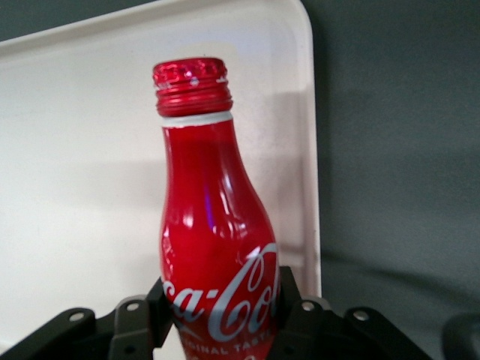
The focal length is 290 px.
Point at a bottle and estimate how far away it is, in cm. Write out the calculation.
Position in the image: (219, 264)
Edge pixels: (163, 212), (263, 207)
Size in pixels = √((263 - 163)² + (212 - 207)²) = 100 px
Real size ≈ 3.6 cm
Distance from the camera = focal length × real size / size in pixels = 290 × 3.6 / 100 = 10.4 cm
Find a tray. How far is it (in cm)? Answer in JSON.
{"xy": [82, 157], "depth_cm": 21.1}
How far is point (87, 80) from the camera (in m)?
0.20
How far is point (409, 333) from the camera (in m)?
0.16
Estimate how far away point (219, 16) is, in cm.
16.6
